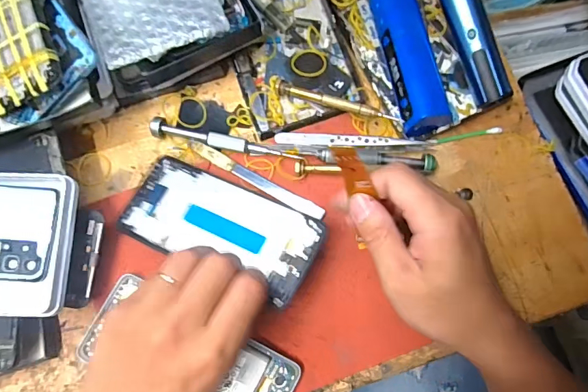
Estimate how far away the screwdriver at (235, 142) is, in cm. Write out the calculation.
Edge pixels: (149, 123), (300, 158)
True size across the view: about 12.9 cm
Size in the image = sqrt((300 - 149)^2 + (158 - 123)^2) = 155 px
Focal length: about 420 px
Distance from the camera = focal length * true size / size in the image = 420 * 12.9 / 155 = 35.0 cm
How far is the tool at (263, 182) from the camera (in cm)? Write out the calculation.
Edge pixels: (191, 145), (325, 217)
True size across the view: about 12.5 cm
Size in the image = sqrt((325 - 191)^2 + (217 - 145)^2) = 152 px
Distance from the camera = focal length * true size / size in the image = 420 * 12.5 / 152 = 34.5 cm
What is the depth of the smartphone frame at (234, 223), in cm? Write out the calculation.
Edge pixels: (137, 188), (310, 270)
True size across the view: about 14.7 cm
Size in the image = sqrt((310 - 137)^2 + (270 - 188)^2) = 191 px
Distance from the camera = focal length * true size / size in the image = 420 * 14.7 / 191 = 32.3 cm
